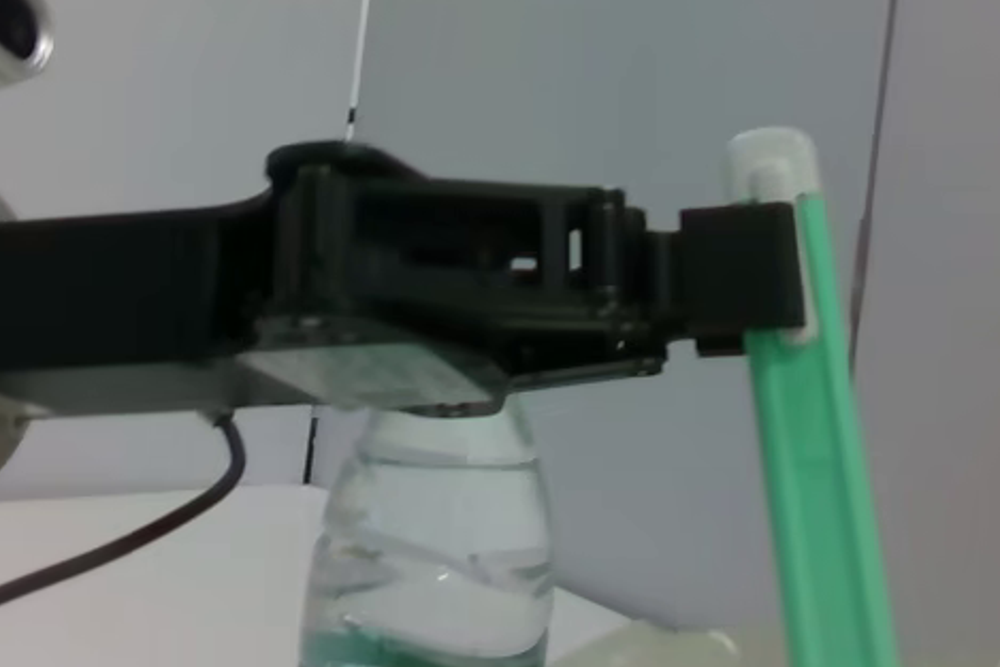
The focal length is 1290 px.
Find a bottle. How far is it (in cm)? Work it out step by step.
Pixel: (429, 582)
Opposite edges: (318, 544), (549, 544)
Size in pixels = 549 - 318 = 231 px
True size ≈ 5.6 cm
Depth = focal length * true size / size in pixels = 1290 * 5.6 / 231 = 31.3 cm
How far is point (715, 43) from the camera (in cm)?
65.8
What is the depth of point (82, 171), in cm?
76.0
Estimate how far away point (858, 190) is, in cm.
58.8
